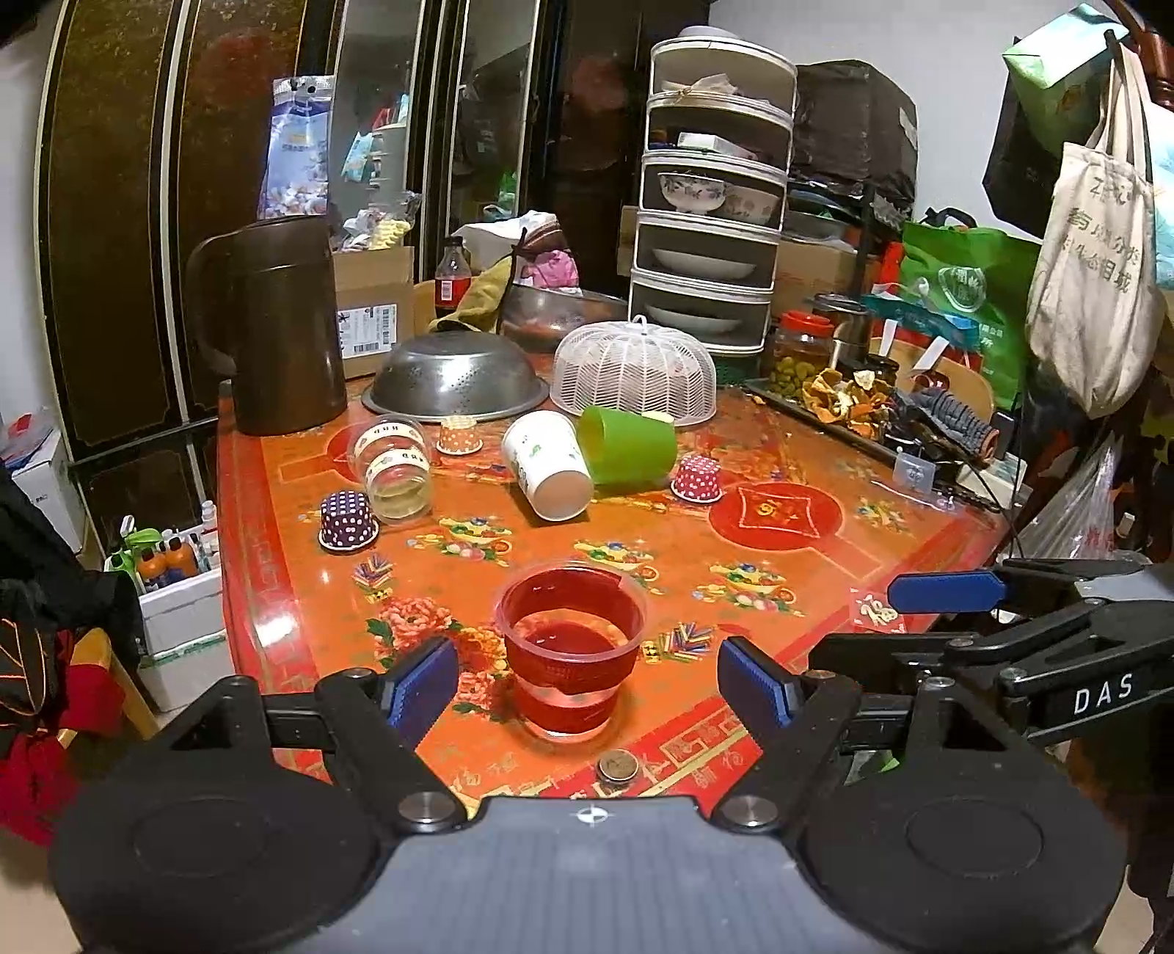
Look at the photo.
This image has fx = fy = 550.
Which side of the image would the dark brown jug at pixel (279, 323) move toward on its way to the overturned steel colander at pixel (457, 375), the left or the right?
A. left B. right
Answer: B. right
The white paper cup at pixel (547, 463) stays where it is. Does the dark brown jug at pixel (279, 323) need to be moved left or right to reach it?
A. right B. left
Answer: A. right
To head to the coin at pixel (617, 767), should the dark brown jug at pixel (279, 323) move down or up in the image?
A. up B. down
Answer: B. down
To place the purple dotted cupcake liner at pixel (347, 520) at the coin at pixel (617, 767), would a person move it down or up in the picture?
A. down B. up
Answer: A. down
For the white paper cup at pixel (547, 463) to end up at the purple dotted cupcake liner at pixel (347, 520), does it shift right or left?
A. left B. right
Answer: A. left
To drag the green cup at pixel (628, 445) across to the coin at pixel (617, 767), does it go up or down in the image?
A. up B. down
Answer: B. down
In the photo, is the purple dotted cupcake liner at pixel (347, 520) right or left of the green cup at pixel (628, 445)?
A. left B. right
Answer: A. left
